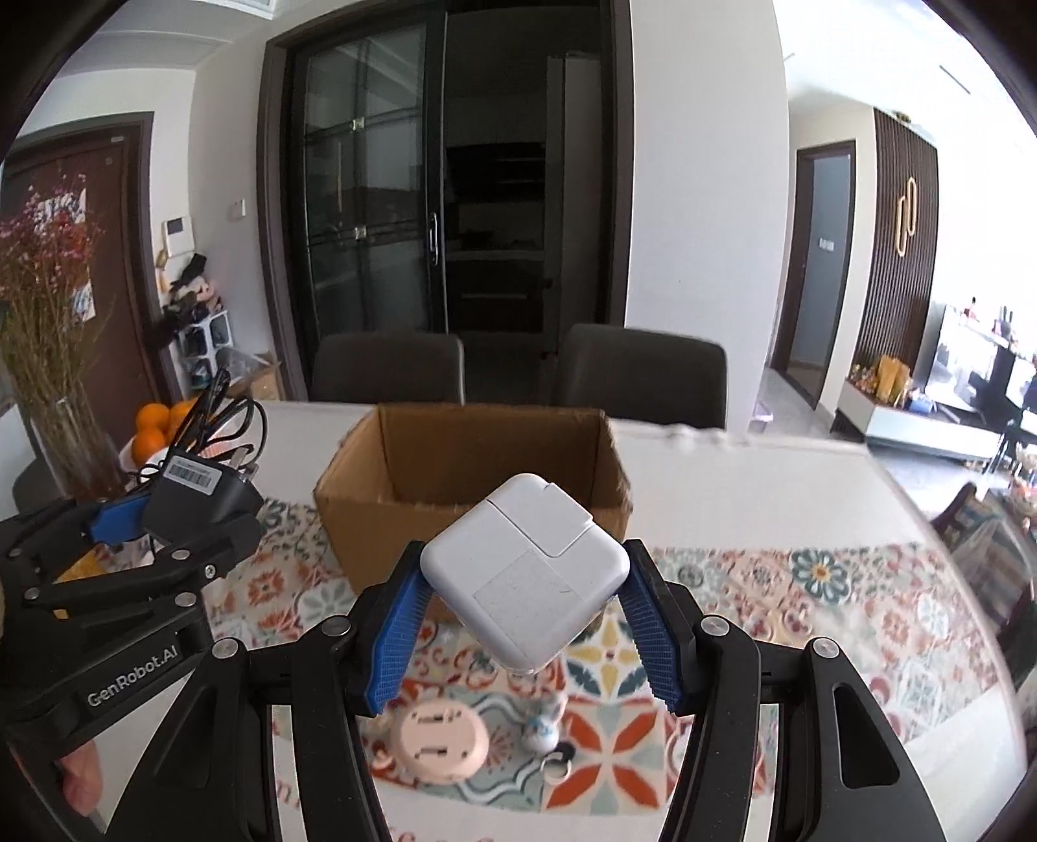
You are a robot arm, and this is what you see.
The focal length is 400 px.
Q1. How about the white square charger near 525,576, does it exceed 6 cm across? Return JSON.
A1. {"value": false}

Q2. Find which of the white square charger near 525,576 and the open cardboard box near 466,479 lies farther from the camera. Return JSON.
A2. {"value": "open cardboard box"}

